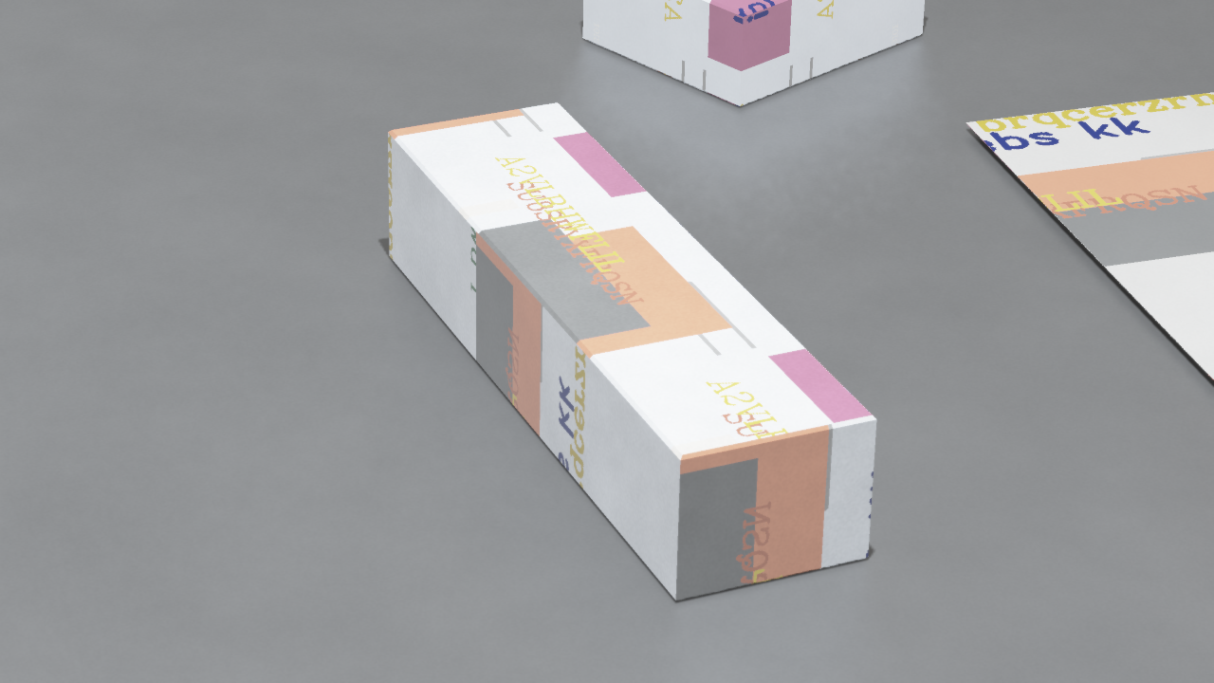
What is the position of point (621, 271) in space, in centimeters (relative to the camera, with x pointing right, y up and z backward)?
(0.3, 1.6, -81.9)

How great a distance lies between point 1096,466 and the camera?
0.817 meters

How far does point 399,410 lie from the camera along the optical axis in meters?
0.834

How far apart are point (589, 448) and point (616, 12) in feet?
0.829

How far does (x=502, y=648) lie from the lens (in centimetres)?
74.5

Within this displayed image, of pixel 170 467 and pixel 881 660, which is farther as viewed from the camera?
pixel 170 467

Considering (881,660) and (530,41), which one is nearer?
(881,660)

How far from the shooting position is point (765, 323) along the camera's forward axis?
79.8 cm

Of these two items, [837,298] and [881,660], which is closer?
[881,660]

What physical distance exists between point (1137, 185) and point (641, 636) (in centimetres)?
26.1

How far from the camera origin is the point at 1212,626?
757 millimetres

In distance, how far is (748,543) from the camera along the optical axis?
76.2 cm

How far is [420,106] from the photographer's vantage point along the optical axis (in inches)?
38.86

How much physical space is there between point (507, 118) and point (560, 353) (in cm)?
11.2

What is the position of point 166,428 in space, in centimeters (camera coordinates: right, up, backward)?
(-10.4, -2.1, -82.5)

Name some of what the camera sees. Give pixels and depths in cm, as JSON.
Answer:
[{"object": "box", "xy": [632, 351], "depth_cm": 78.5}]

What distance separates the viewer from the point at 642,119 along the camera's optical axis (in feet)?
3.224

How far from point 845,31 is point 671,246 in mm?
199
